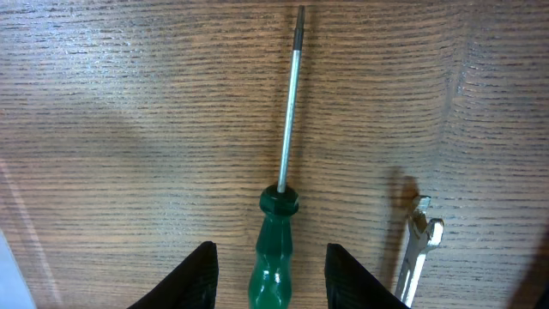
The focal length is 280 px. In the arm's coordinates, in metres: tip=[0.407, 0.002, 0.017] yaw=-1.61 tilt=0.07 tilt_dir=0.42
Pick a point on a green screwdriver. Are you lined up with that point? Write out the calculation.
Green screwdriver: at (269, 288)
Where the gripper would land: (273, 226)
Gap right in the image ≈ -0.002 m
Gap up in the image ≈ -0.025 m
Image right, in the arm's axes = (cos(yaw), sin(yaw)) = (cos(-1.61), sin(-1.61)) = (-0.039, -0.999)
Image up, in the arm's axes = (-sin(yaw), cos(yaw)) = (0.999, -0.039)
Move = gap right × image right + gap up × image up = -0.002 × (-0.039, -0.999) + (-0.025) × (0.999, -0.039) = (-0.025, 0.003) m
Goal = tip + move = (0.407, 0.002) + (-0.025, 0.003) = (0.382, 0.005) m
Distance to move = √((-0.025)² + 0.003²) = 0.025 m
Lined up (within 0.02 m)? 0.025 ≥ 0.02, so no
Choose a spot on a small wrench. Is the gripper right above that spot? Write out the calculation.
Small wrench: at (425, 232)
Where the gripper would land: (273, 226)
Gap right in the image ≈ 0.057 m
Gap up in the image ≈ 0.003 m
Image right, in the arm's axes = (cos(yaw), sin(yaw)) = (cos(-1.61), sin(-1.61)) = (-0.039, -0.999)
Image up, in the arm's axes = (-sin(yaw), cos(yaw)) = (0.999, -0.039)
Move = gap right × image right + gap up × image up = 0.057 × (-0.039, -0.999) + 0.003 × (0.999, -0.039) = (0.001, -0.057) m
Goal = tip + move = (0.407, 0.002) + (0.001, -0.057) = (0.408, -0.055) m
Distance to move = √(0.001² + (-0.057)²) = 0.057 m
Lined up (within 0.02 m)? 0.057 ≥ 0.02, so no
